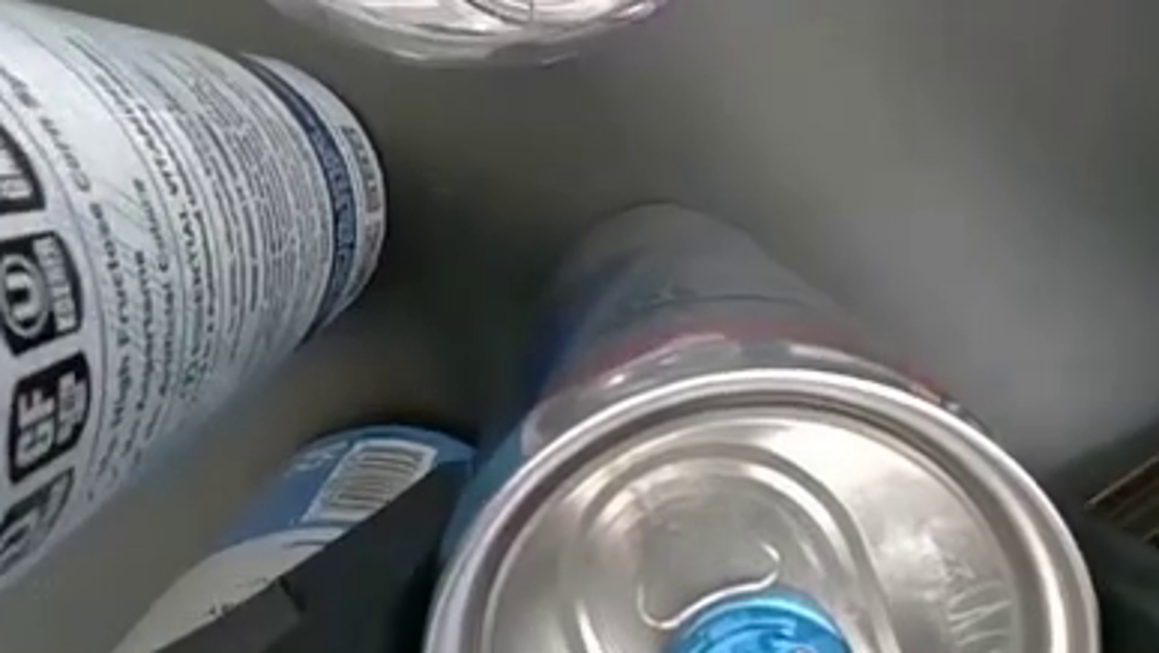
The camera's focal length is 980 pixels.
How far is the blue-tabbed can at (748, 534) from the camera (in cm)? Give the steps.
Real span ~ 4.8 cm
Edges: (453, 534), (1067, 534)
Span in pixels = 1067 - 453 = 614 px
Distance = focal length * real span / span in pixels = 980 * 4.8 / 614 = 7.7 cm
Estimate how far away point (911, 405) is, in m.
0.074
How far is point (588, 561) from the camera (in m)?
0.078
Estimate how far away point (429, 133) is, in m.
0.199
